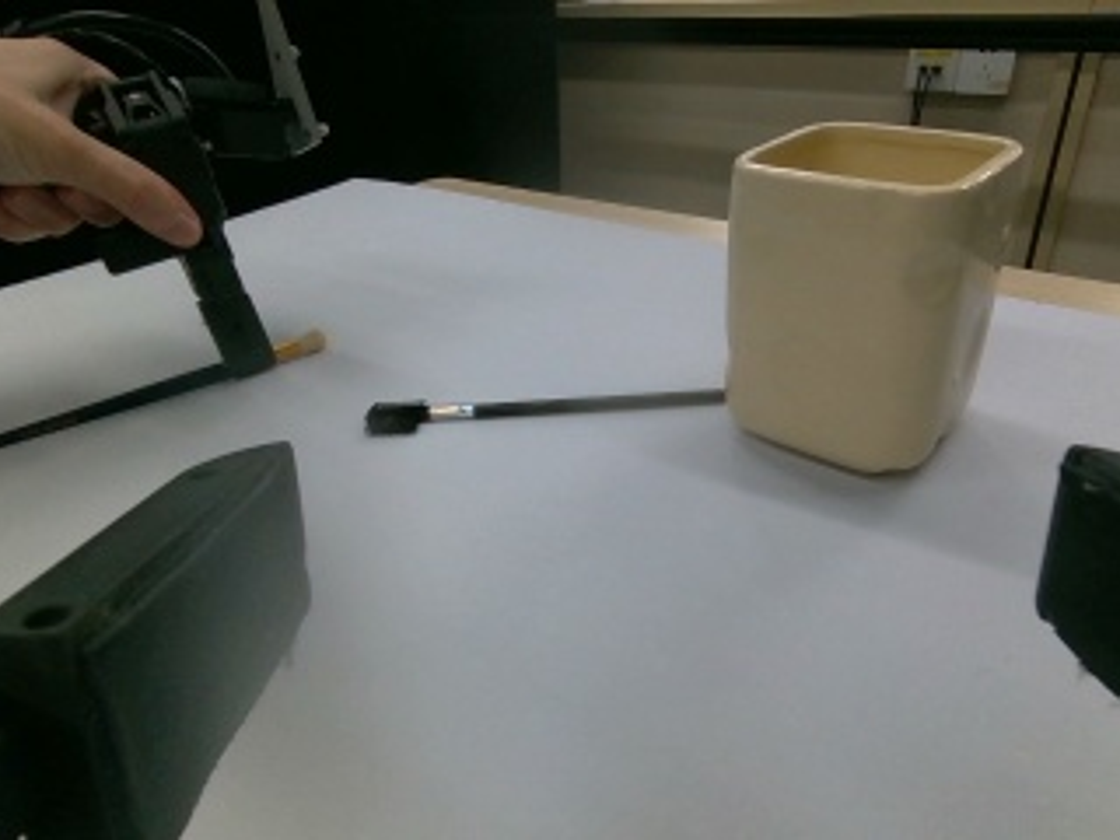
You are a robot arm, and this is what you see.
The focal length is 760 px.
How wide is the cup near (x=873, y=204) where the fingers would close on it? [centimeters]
9.3
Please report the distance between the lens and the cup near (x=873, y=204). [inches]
9.1
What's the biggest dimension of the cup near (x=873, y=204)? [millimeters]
134
